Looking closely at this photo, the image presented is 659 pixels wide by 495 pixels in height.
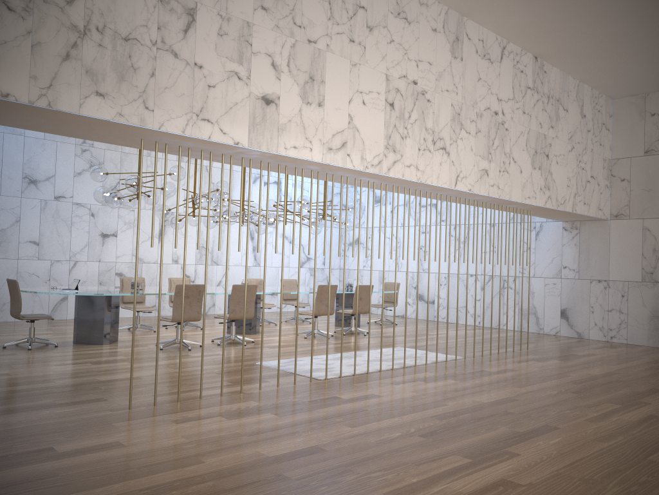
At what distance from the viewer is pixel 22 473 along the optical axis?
11.7 feet

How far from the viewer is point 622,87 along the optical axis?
11058 millimetres

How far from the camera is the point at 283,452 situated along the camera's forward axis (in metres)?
4.13

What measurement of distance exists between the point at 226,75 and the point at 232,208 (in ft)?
20.0

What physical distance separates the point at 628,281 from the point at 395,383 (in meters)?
7.14

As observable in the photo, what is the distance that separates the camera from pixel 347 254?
17.4m

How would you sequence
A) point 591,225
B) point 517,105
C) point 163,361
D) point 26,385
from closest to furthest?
point 26,385
point 163,361
point 517,105
point 591,225

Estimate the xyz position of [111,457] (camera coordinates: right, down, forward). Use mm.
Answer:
(-1492, 1430, 3896)

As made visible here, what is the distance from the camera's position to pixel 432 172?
7706 millimetres

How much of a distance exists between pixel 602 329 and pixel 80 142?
11.7 m

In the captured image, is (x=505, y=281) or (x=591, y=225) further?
(x=505, y=281)

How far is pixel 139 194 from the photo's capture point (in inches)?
205

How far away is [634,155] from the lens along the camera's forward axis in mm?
11484

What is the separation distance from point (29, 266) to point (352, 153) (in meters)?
8.25

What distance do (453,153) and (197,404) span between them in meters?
4.87

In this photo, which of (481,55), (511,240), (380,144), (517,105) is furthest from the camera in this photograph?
(511,240)

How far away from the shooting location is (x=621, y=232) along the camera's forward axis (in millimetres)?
11606

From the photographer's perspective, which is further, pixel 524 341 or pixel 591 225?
pixel 591 225

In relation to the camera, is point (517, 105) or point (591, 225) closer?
point (517, 105)

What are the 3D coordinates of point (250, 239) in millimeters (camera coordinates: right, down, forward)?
(-2137, -216, 15342)

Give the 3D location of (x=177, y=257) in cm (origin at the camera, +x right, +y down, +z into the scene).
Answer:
(-371, 24, 1390)

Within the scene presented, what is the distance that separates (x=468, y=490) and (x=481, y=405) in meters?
2.36

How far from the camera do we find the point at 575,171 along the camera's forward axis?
1067 cm
